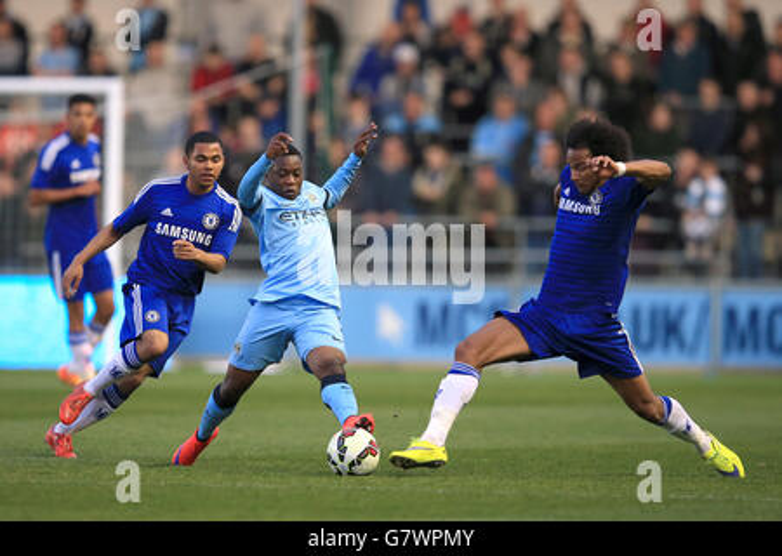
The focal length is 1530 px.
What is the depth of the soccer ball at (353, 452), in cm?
901.6
